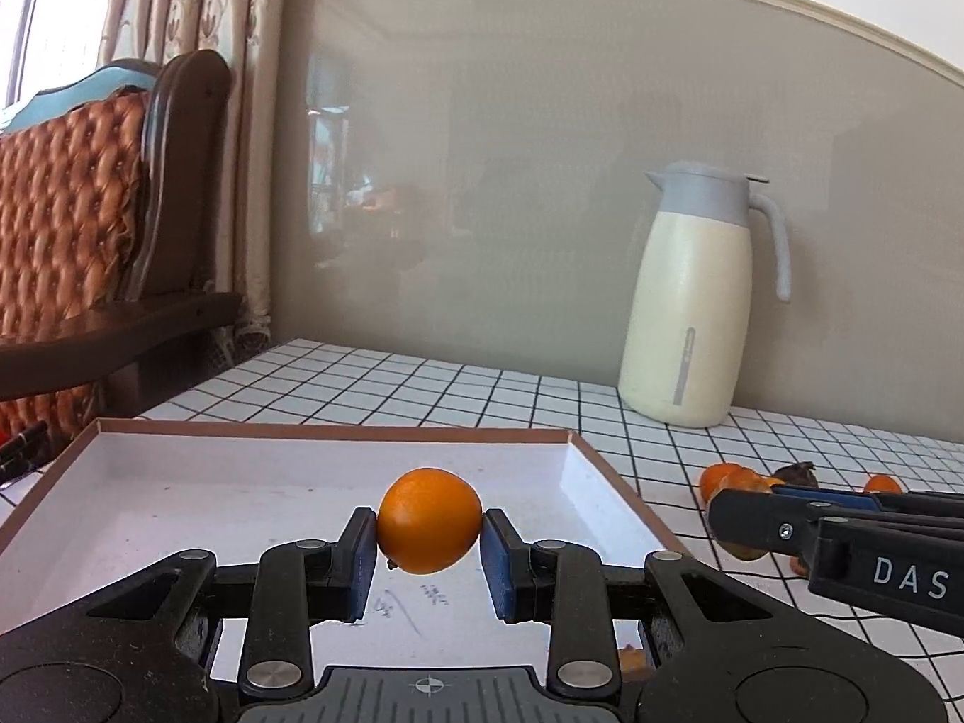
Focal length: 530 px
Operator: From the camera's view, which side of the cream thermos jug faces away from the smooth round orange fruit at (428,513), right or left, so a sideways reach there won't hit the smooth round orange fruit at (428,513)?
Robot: right
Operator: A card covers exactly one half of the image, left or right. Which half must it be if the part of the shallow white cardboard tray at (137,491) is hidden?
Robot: left
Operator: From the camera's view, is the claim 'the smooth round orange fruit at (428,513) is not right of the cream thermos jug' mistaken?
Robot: no
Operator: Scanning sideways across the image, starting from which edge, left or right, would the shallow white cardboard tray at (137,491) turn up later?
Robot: right
